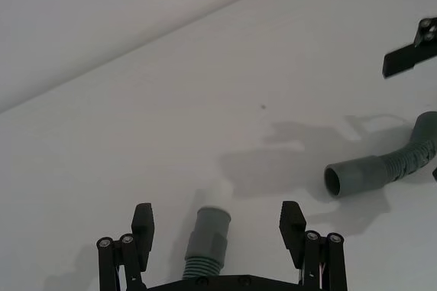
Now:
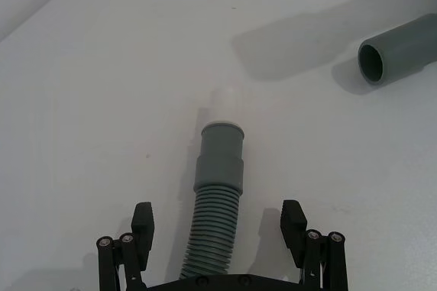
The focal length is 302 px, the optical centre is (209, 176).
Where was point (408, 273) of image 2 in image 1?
out of view
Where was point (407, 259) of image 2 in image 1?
out of view
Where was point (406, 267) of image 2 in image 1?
out of view
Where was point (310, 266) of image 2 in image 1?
on the gripper
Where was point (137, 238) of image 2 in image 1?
on the gripper
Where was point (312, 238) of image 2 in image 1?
on the gripper
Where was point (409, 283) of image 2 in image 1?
out of view
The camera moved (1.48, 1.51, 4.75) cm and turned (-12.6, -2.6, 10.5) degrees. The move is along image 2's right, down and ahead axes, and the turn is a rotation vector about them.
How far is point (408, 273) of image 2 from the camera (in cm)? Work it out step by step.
In image 1: out of view, so can't triangulate
Depth by eye ≈ 16.5 cm
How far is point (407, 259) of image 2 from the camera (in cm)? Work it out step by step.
In image 1: out of view, so can't triangulate
Depth by eye ≈ 16.8 cm
